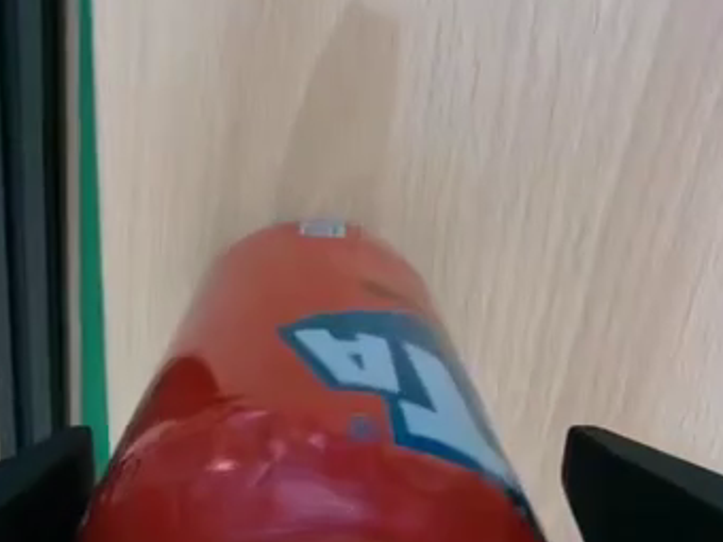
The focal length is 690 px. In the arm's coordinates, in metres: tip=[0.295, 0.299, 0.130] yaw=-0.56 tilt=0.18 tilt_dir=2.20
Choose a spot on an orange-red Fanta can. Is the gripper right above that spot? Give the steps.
Orange-red Fanta can: pixel (305, 479)
Spot straight below the gripper: (332, 460)
Gap right in the image ≈ 0.001 m
Gap up in the image ≈ 0.016 m, ignoring height (the point only appears below the landing spot because of the viewpoint)
Image right, in the arm's axes = (cos(yaw), sin(yaw)) = (cos(-0.56), sin(-0.56)) = (0.847, -0.531)
Image up, in the arm's axes = (-sin(yaw), cos(yaw)) = (0.531, 0.847)
Move = gap right × image right + gap up × image up = 0.001 × (0.847, -0.531) + 0.016 × (0.531, 0.847) = (0.009, 0.013) m
Goal = tip + move = (0.295, 0.299) + (0.009, 0.013) = (0.304, 0.312) m
Length of the move = √(0.009² + 0.013²) = 0.016 m
Lined up (within 0.02 m)? 0.016 < 0.02, so yes
